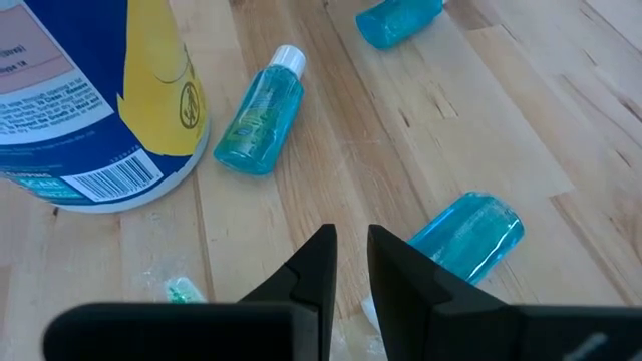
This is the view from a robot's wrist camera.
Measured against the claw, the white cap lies left.
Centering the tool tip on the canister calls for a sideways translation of 3.6in left.
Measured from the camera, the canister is 4.5in away.
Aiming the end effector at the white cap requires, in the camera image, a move up.
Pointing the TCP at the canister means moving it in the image up.
